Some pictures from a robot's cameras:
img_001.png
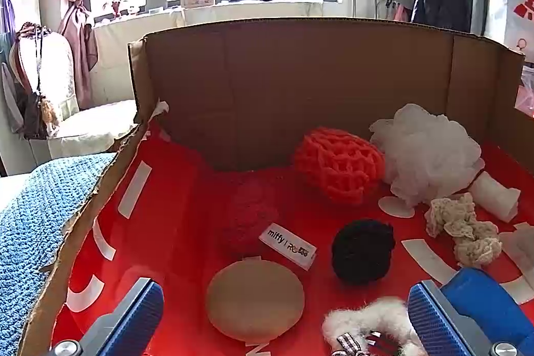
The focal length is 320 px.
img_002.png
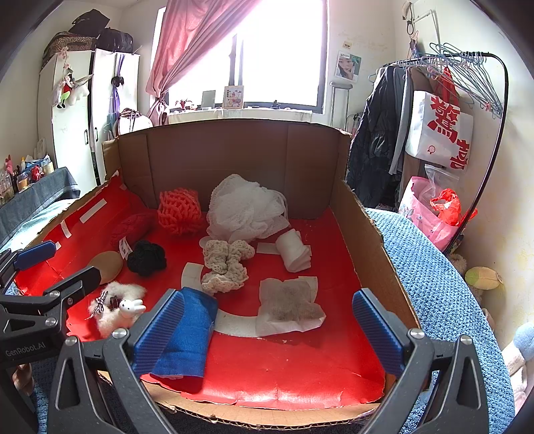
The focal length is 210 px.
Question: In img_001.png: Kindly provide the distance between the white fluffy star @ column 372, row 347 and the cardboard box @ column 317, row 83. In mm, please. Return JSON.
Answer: {"result_mm": 209}

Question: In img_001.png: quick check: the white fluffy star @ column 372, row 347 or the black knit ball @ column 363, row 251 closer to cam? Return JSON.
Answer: {"result": "white fluffy star"}

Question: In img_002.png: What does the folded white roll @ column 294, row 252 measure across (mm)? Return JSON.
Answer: {"result_mm": 31}

